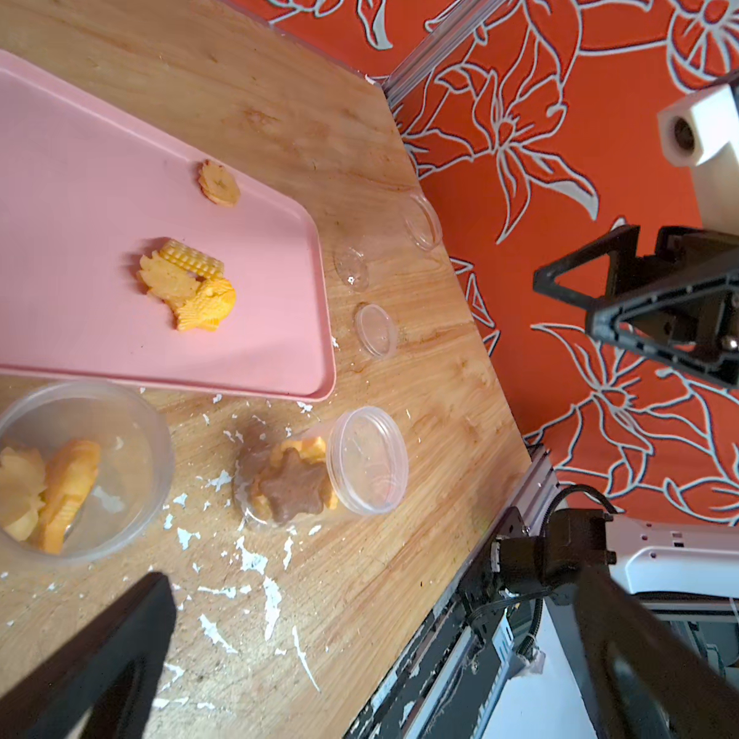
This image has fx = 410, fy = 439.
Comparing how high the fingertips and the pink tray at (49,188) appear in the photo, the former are lower.
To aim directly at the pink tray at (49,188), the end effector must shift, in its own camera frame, up.
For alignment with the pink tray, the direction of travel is left.
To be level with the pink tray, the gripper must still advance 249 mm.
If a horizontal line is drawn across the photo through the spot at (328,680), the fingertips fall above it.
